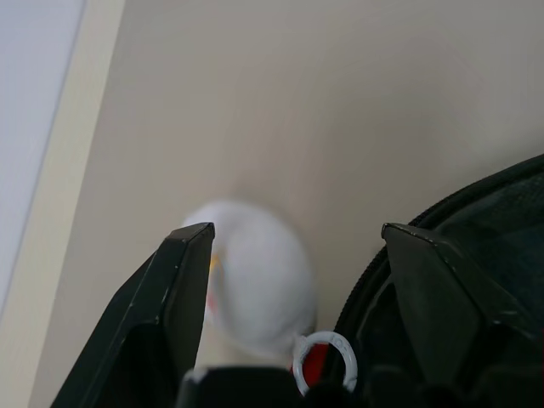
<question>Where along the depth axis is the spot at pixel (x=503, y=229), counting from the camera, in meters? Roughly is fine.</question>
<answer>0.10 m</answer>
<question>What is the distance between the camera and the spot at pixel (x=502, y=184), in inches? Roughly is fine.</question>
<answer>4 in</answer>
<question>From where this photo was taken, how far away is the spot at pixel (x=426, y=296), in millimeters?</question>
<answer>77 mm</answer>
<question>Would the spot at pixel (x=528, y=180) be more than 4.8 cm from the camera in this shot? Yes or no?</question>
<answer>yes</answer>
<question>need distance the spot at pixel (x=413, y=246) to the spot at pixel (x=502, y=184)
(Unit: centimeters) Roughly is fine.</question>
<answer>4 cm</answer>
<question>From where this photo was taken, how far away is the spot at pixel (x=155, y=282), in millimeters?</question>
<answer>66 mm</answer>
